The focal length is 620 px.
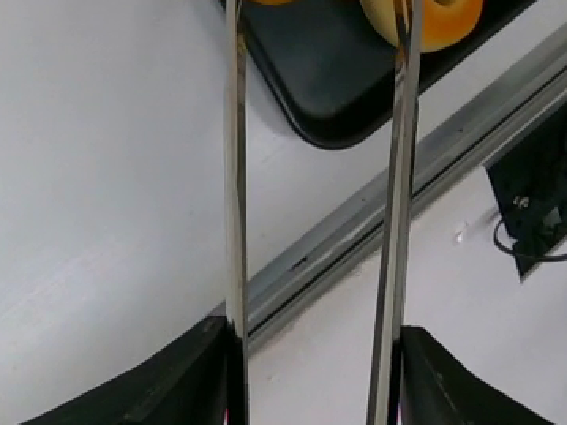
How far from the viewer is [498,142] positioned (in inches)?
18.28

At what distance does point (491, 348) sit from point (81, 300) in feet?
1.146

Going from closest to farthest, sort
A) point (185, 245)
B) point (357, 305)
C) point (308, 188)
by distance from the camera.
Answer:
point (185, 245)
point (308, 188)
point (357, 305)

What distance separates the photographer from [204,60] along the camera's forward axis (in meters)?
0.349

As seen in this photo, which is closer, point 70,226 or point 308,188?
point 70,226

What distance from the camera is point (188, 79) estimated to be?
0.347 metres

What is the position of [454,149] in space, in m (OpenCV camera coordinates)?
(0.125, -0.046, 0.451)

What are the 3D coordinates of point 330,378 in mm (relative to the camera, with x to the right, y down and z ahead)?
(35, 121, 443)

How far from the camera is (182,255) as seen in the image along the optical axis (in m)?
0.372

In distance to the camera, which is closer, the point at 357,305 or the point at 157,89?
the point at 157,89

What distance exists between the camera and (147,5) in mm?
328

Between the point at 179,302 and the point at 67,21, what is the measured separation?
0.165 m

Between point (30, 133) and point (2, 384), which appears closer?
point (30, 133)

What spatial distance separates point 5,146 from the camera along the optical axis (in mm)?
315

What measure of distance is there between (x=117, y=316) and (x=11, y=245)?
0.071 metres

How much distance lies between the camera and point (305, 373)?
43.1 cm

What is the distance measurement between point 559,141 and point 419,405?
43.9cm

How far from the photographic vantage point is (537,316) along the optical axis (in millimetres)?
544

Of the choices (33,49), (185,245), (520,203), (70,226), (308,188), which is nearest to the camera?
(33,49)

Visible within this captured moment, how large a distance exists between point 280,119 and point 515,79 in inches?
8.03

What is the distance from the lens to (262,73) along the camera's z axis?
1.135ft

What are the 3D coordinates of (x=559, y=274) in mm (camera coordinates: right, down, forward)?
(251, 55, 542)

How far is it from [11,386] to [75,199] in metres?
0.110
